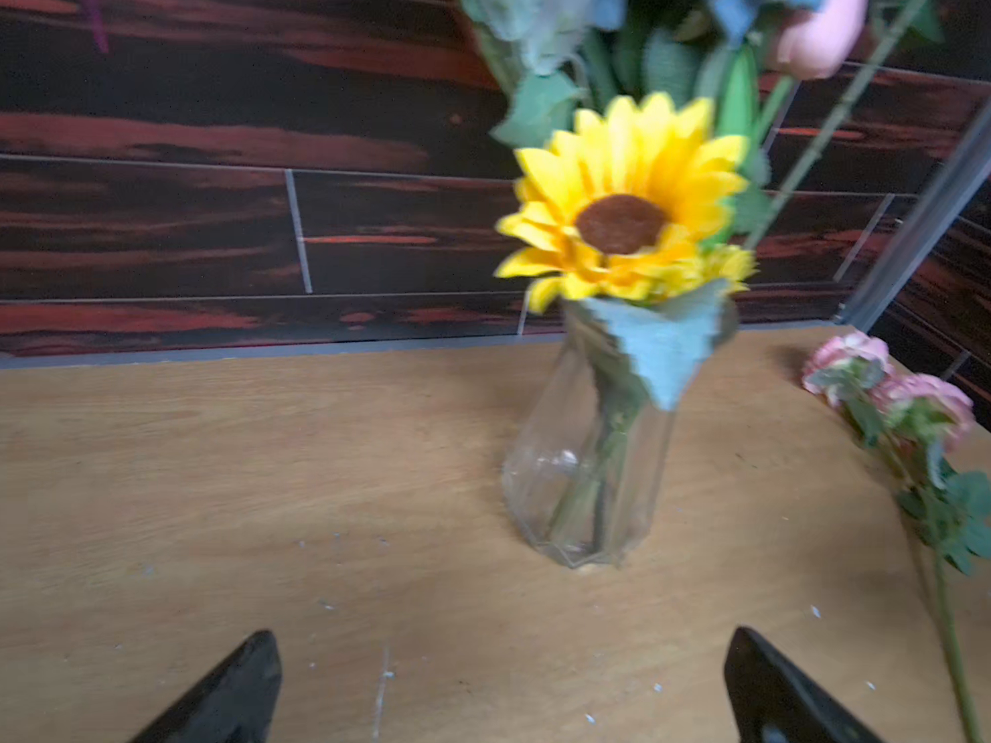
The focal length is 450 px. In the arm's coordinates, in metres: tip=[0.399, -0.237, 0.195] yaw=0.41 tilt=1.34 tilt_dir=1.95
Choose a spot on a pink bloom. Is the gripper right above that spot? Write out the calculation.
Pink bloom: at (815, 40)
Going straight down, the gripper lands: below the image
Gap right in the image ≈ 0.123 m
Gap up in the image ≈ 0.198 m
Image right, in the arm's axes = (cos(yaw), sin(yaw)) = (cos(0.41), sin(0.41)) = (0.917, 0.399)
Image up, in the arm's axes = (-sin(yaw), cos(yaw)) = (-0.399, 0.917)
Move = gap right × image right + gap up × image up = 0.123 × (0.917, 0.399) + 0.198 × (-0.399, 0.917) = (0.034, 0.231) m
Goal = tip + move = (0.399, -0.237) + (0.034, 0.231) = (0.433, -0.006) m
Length of the move = √(0.034² + 0.231²) = 0.233 m
Lined up (within 0.02 m)? 0.233 ≥ 0.02, so no
